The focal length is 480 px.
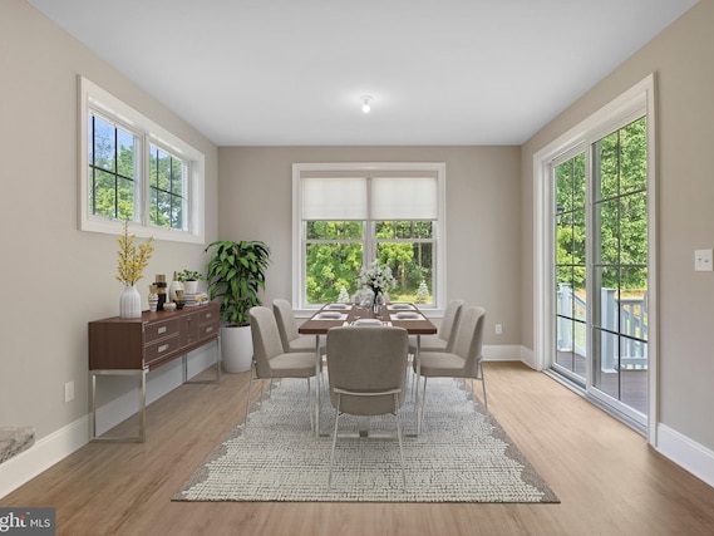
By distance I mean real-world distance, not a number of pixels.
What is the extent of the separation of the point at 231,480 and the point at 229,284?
3.17m

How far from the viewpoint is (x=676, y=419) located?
292 centimetres

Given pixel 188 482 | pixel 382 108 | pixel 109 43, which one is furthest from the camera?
pixel 382 108

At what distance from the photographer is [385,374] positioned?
272cm

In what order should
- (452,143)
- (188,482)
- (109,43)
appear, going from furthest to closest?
1. (452,143)
2. (109,43)
3. (188,482)

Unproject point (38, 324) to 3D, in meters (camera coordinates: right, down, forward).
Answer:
(-1.89, 0.34, 2.89)

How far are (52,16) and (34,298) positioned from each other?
1.72 metres

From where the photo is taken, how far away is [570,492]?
2529 millimetres

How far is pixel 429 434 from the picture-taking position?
3.39m

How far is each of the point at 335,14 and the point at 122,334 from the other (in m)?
2.49

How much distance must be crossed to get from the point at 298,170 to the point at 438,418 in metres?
3.61

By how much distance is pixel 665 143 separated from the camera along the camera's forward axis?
3.04 m

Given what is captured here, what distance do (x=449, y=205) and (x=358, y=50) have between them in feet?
9.66

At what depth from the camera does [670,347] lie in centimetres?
300

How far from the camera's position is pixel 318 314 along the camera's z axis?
161 inches

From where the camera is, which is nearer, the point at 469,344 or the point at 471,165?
the point at 469,344

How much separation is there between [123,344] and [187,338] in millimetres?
794

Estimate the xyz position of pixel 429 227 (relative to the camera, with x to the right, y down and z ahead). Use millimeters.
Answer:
(938, -515, 6097)

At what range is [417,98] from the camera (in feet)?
14.1

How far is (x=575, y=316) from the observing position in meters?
4.75

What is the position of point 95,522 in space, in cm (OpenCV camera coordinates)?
(-124, 121, 231)

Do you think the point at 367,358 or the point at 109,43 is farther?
the point at 109,43

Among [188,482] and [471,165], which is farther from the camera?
[471,165]
